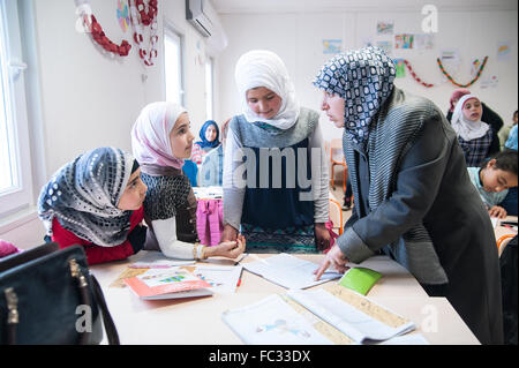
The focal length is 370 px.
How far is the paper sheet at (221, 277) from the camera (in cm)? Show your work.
Edges: (194, 272), (242, 273)
Real span ≈ 14.5 cm
Span in pixels = √((242 - 194)² + (273 - 272)²) = 48 px
Depth = focal length · real span / span in pixels = 370 · 14.5 / 48 = 111.8 cm
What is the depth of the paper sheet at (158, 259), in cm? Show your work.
Edges: (129, 260), (195, 261)
Real span ≈ 21.8 cm
Span in pixels = √((195 - 129)² + (261 - 260)²) = 66 px
Depth = focal length · real span / span in pixels = 370 · 21.8 / 66 = 122.2 cm
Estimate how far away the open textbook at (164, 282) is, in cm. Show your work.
Edges: (126, 283), (209, 284)
Real span ≈ 22.2 cm
Span in pixels = √((209 - 126)² + (284 - 283)²) = 83 px
Depth = focal length · real span / span in pixels = 370 · 22.2 / 83 = 99.0 cm
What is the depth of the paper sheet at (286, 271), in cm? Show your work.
Edges: (242, 265), (342, 275)
Real span ≈ 31.2 cm
Span in pixels = √((342 - 242)² + (275 - 265)²) = 100 px
Depth = focal length · real span / span in pixels = 370 · 31.2 / 100 = 115.4 cm
